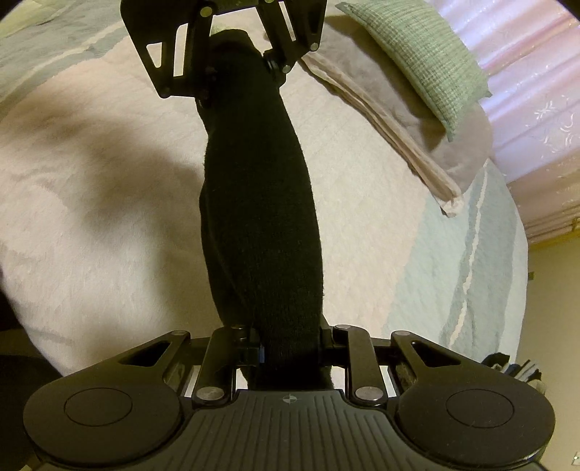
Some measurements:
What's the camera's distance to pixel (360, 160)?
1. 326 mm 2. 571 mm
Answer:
2. 571 mm
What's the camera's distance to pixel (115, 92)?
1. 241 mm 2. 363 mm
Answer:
2. 363 mm
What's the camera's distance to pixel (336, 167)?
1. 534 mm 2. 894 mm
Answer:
1. 534 mm
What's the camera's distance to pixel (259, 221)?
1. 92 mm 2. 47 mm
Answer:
1. 92 mm
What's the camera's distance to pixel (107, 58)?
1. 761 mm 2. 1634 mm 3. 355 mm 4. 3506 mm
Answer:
3. 355 mm
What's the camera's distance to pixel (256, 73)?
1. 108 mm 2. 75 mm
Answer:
1. 108 mm
